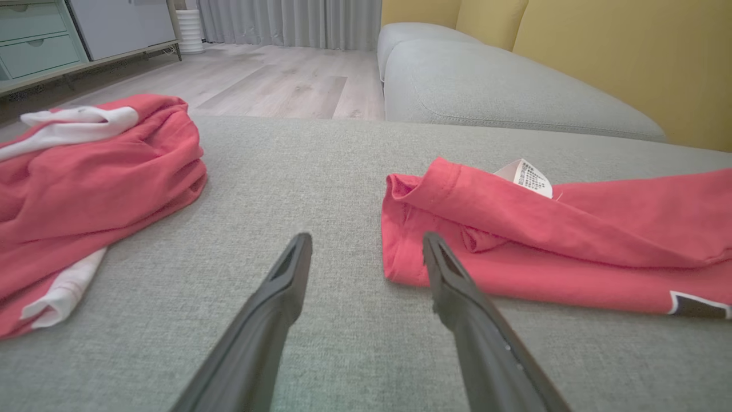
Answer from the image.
(1) If I'm looking through this camera, how far away is pixel x=563, y=55?
Solution: 97.4 centimeters
(2) If I'm looking through this camera, how far away is pixel x=659, y=31?
Solution: 62.6 centimeters
(3) If I'm looking through this camera, how far away is pixel x=299, y=283?
Solution: 8.5 centimeters
(4) If I'm looking through this camera, how far away is pixel x=338, y=364?
Solution: 12.3 centimeters
(5) If I'm looking through this camera, how far away is pixel x=581, y=15?
Solution: 90.0 centimeters
(6) If I'm looking through this camera, how far away is pixel x=454, y=380?
Solution: 12.0 centimeters
